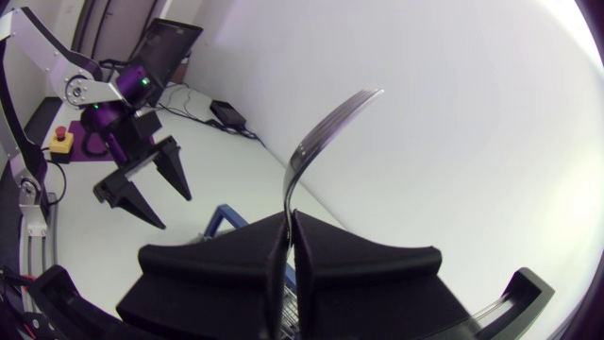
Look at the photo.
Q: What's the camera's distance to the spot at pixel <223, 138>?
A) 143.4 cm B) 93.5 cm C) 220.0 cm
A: B
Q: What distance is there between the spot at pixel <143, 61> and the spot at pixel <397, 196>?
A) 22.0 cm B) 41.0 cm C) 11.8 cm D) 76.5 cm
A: D
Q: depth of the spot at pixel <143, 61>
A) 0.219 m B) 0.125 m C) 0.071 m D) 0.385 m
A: A
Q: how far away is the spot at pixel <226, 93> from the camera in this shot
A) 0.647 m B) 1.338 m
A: B
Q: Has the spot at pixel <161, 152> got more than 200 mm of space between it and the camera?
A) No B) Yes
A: B
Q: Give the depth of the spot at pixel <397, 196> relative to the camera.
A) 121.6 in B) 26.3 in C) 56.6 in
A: B
